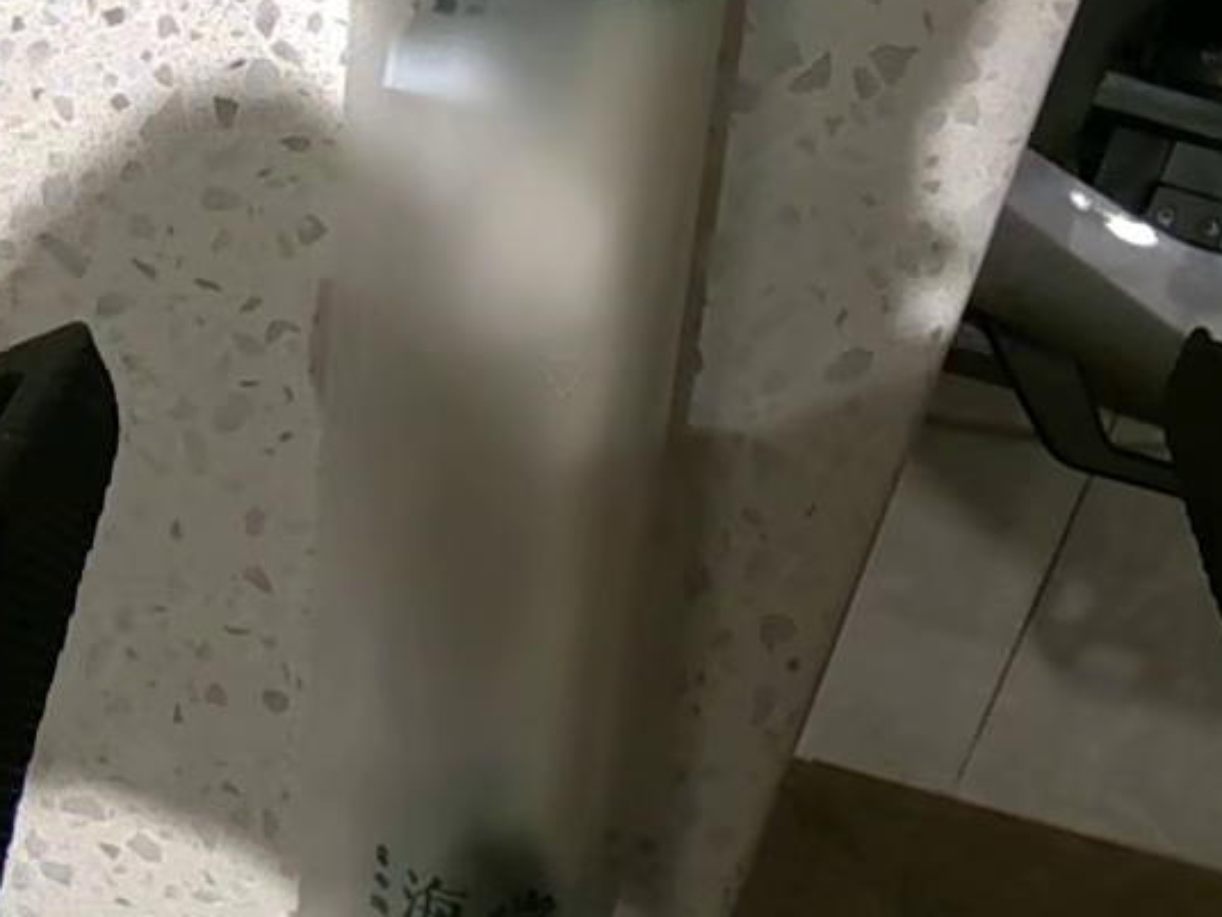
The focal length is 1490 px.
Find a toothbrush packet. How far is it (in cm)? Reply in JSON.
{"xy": [520, 372], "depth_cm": 15.3}
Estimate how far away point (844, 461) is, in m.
0.167
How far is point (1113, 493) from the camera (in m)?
1.068
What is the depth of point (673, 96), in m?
0.145
